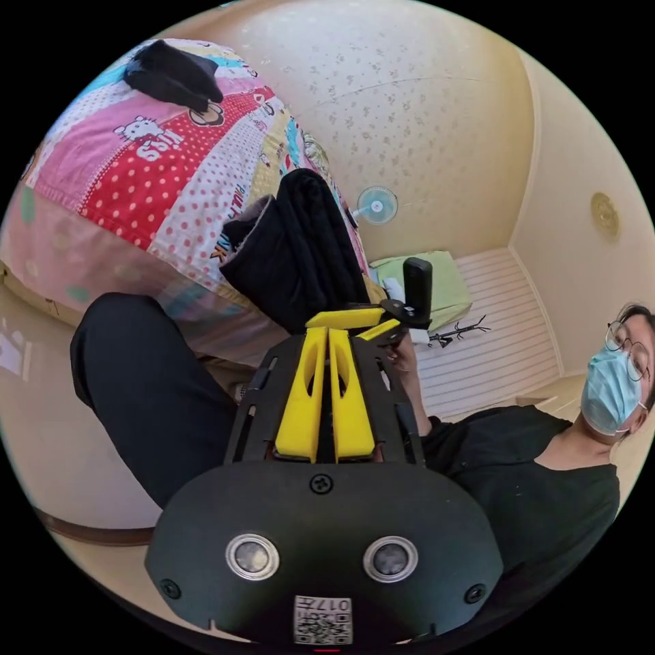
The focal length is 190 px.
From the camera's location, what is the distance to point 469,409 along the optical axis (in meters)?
2.176

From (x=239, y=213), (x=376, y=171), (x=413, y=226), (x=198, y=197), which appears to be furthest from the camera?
(x=413, y=226)

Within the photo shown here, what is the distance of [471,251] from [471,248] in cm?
9.3

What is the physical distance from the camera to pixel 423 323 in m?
0.275

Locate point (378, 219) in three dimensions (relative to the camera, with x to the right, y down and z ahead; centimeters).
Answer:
(47.7, -117.8, 172.0)

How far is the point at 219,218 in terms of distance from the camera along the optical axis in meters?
0.260

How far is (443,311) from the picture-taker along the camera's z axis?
2.335 meters

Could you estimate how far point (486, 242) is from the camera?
226.2 centimetres

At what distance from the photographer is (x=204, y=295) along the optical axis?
0.297 meters

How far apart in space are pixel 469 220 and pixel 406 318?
9.403ft

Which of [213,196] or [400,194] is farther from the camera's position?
[400,194]

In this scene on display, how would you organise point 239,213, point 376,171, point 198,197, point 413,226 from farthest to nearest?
point 413,226, point 376,171, point 239,213, point 198,197

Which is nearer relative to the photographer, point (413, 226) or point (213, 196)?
point (213, 196)

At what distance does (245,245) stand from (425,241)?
2852 millimetres

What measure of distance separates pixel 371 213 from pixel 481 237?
1.962m

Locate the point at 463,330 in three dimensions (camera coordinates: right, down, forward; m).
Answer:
(1.809, -0.071, 2.278)

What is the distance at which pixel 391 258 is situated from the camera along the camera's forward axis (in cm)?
263.5

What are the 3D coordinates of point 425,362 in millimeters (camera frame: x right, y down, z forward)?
(1346, 383, 2557)

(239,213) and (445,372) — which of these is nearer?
(239,213)

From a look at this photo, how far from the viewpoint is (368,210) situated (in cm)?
168.4

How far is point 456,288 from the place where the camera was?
2309mm

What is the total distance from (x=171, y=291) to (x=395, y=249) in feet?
9.189

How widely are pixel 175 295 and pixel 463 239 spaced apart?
3310 millimetres
